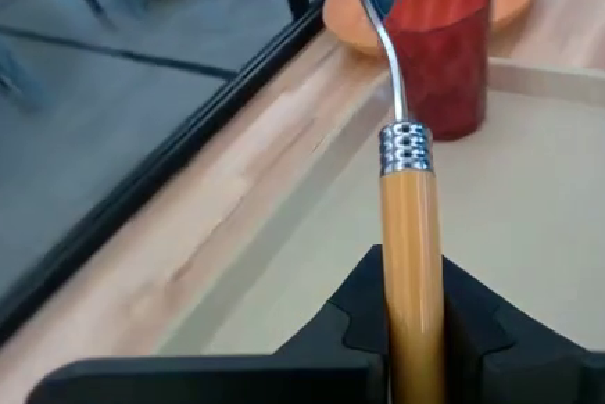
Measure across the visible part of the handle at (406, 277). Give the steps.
Physical size ≈ 1.0 cm
Edge pixels: (384, 279), (441, 275)
Apparent size = sqrt((441 - 384)^2 + (279 - 275)^2) = 57 px
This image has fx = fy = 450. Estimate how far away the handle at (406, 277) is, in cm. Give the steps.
Distance = focal length * physical size / apparent size = 450 * 1.0 / 57 = 7.9 cm
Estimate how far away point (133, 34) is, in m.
3.119
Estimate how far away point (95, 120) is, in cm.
245.5
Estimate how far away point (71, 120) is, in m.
2.522
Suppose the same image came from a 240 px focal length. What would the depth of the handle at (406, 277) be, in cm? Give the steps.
Distance = focal length * physical size / apparent size = 240 * 1.0 / 57 = 4.2 cm
